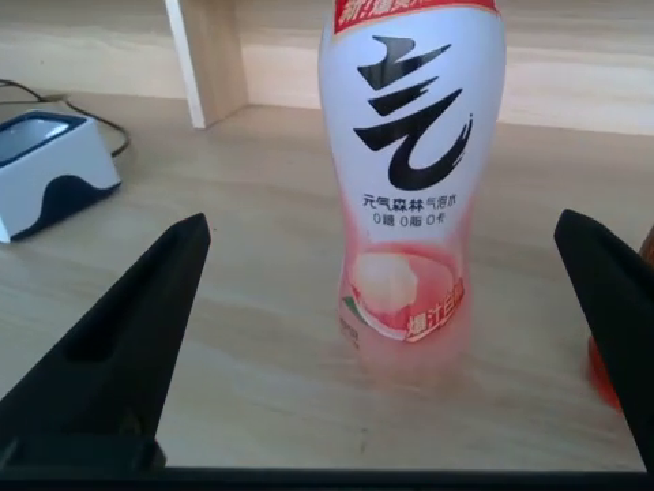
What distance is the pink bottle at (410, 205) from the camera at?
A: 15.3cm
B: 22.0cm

A: 15.3cm

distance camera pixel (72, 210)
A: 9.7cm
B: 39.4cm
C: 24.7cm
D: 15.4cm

B: 39.4cm

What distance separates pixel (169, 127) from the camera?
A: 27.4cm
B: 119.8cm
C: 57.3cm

C: 57.3cm

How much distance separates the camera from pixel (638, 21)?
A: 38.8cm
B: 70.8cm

A: 38.8cm

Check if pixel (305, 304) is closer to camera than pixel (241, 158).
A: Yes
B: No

A: Yes

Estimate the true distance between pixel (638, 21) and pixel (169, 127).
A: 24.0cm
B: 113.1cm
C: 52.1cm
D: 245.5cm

C: 52.1cm

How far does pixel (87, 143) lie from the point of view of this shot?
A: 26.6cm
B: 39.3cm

B: 39.3cm

